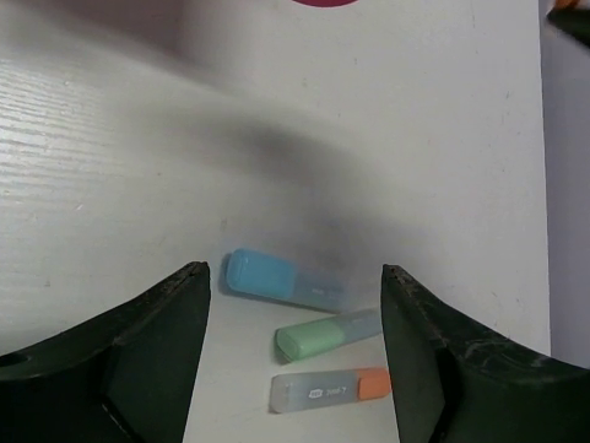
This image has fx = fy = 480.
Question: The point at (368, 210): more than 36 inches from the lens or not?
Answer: Nope.

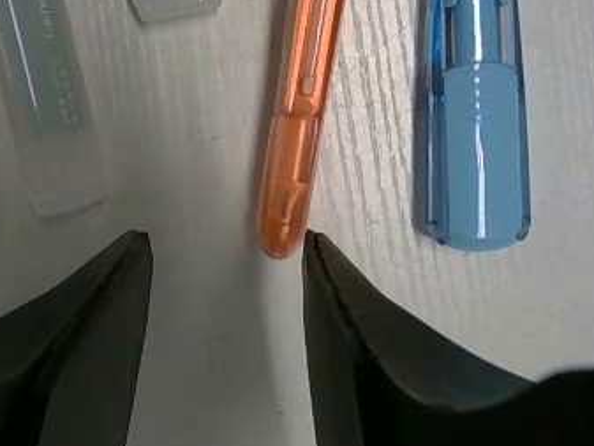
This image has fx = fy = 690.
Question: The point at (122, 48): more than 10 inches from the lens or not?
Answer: Nope.

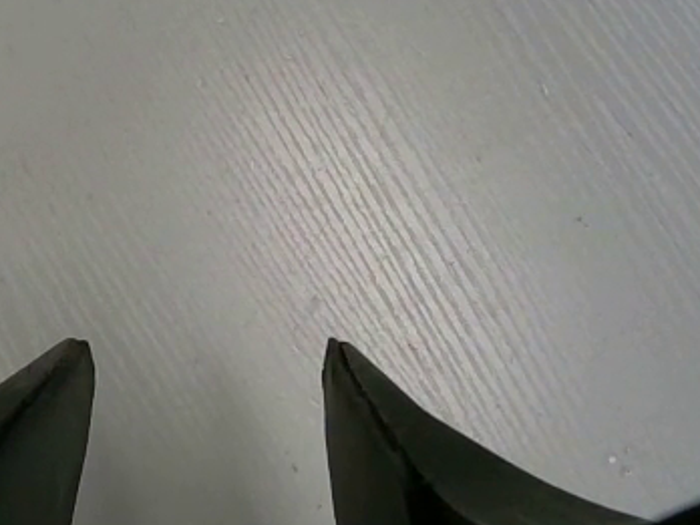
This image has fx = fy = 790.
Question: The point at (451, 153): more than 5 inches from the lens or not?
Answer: Yep.

